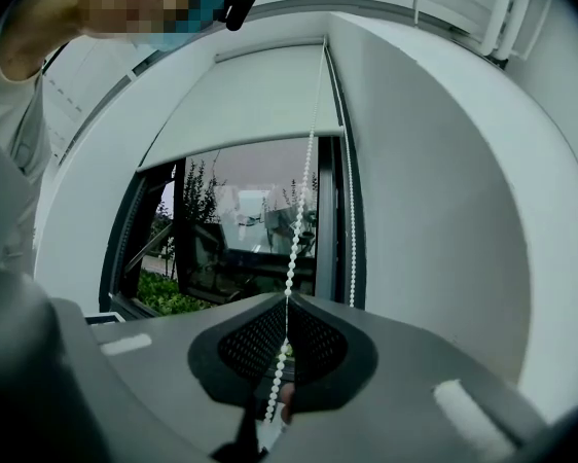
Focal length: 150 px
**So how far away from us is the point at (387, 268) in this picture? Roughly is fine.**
17 cm.

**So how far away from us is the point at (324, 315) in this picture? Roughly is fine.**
8 cm.

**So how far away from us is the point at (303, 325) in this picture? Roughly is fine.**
9 cm.

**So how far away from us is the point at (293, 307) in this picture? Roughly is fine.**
10 cm.

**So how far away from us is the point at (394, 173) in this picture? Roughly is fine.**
15 cm.

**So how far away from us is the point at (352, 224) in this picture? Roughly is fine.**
26 cm.

